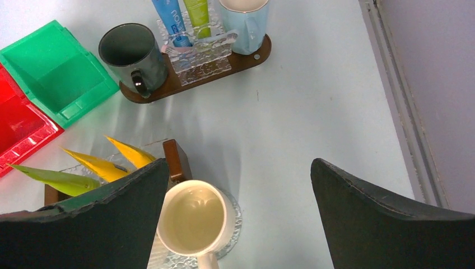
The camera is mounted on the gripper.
Looking down the gripper's axis, how far ahead of the tips is the cream mug at column 194, row 221 (millimeters)? No need to be exact.
around 44 mm

How far left or right should I steer the arm to line up with the cream mug at column 194, row 221 (millimeters)? No need to be exact.
66 mm to the left

